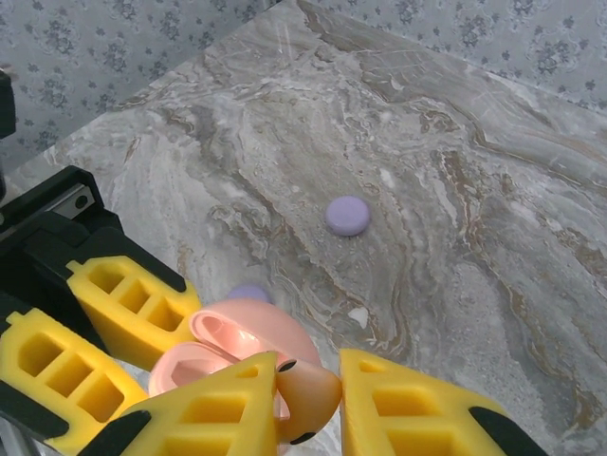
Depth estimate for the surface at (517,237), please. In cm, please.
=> around 39.4 centimeters
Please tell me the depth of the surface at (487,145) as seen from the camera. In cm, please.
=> around 46.5 centimeters
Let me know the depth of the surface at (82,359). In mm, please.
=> around 120 millimeters
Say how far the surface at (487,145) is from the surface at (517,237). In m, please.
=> around 0.134 meters
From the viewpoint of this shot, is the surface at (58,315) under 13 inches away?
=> yes
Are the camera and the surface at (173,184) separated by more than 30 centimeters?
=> yes
